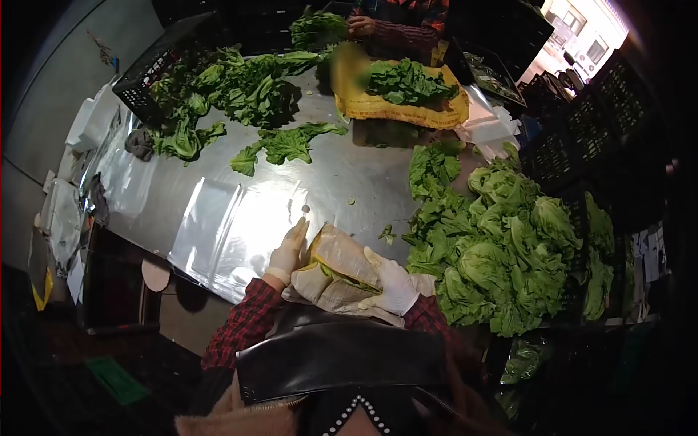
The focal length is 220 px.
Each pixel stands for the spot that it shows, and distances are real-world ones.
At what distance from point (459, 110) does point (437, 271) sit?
0.545 metres

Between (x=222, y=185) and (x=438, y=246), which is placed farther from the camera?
(x=222, y=185)

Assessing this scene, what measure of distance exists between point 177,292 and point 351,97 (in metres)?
1.733

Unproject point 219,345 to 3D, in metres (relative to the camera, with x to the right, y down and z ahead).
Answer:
(-0.219, 0.232, 0.316)

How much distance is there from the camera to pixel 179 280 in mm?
1282

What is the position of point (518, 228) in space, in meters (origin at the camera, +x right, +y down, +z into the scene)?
(0.506, 0.031, 0.483)

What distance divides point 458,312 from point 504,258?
207mm

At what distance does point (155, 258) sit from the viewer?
934mm

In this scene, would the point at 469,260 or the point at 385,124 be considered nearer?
the point at 469,260

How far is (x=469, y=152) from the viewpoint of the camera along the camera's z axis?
0.806 m

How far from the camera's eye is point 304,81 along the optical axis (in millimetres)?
873

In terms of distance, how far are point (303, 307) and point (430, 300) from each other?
34.9 centimetres

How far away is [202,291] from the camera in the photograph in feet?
4.173

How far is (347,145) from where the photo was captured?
0.767m

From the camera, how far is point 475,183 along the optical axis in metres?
0.679

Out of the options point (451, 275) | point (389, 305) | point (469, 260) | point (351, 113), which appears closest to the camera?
point (389, 305)

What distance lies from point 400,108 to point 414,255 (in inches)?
18.76

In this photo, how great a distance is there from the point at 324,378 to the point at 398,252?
19.90 inches

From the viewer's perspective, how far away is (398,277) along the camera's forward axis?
44.8 centimetres

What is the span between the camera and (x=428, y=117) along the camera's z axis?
662 mm

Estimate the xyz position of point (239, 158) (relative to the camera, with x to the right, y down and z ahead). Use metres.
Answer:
(-0.365, -0.217, 0.737)

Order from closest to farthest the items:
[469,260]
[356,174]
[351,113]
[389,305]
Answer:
[389,305] → [469,260] → [351,113] → [356,174]

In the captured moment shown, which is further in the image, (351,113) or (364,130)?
(364,130)
